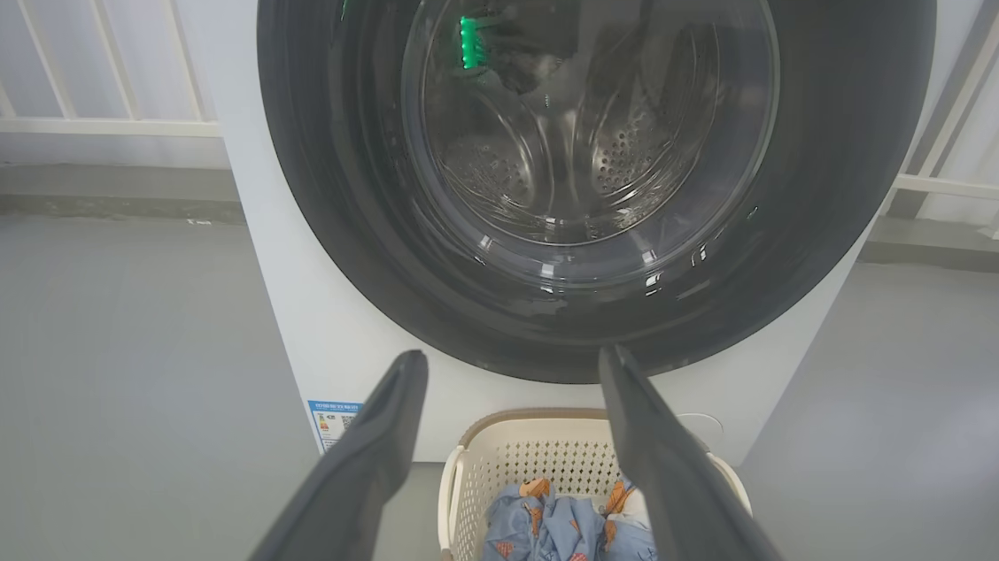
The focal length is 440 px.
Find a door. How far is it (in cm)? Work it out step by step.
Position in the image: (846, 150)
Endpoints: (285, 178), (894, 178)
Apparent span = 894 - 285 = 609 px
Actual span ≈ 47.8 cm
Distance from the camera = focal length × actual span / apparent span = 440 × 47.8 / 609 = 34.5 cm
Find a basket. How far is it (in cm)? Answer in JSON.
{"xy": [526, 442], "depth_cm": 54.2}
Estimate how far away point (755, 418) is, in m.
0.562
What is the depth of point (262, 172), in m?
0.366
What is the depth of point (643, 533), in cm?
45.5
